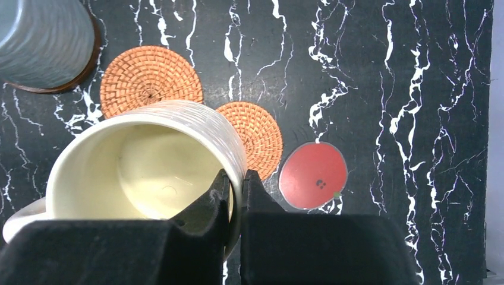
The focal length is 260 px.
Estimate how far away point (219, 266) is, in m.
0.072
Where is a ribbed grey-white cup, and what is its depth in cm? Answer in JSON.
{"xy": [46, 26], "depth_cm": 19.2}
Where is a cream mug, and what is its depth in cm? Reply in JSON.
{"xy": [135, 168], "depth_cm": 16.6}
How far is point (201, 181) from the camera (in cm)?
17.6
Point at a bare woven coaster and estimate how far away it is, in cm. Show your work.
Position in the image: (149, 76)
Edges: (101, 85), (194, 70)
Apparent span = sqrt((194 - 101)^2 + (85 - 70)^2) = 94 px
Real span: about 9.8 cm
Depth = focal length * real span / apparent span = 260 * 9.8 / 94 = 27.1 cm
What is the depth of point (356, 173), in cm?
32.5
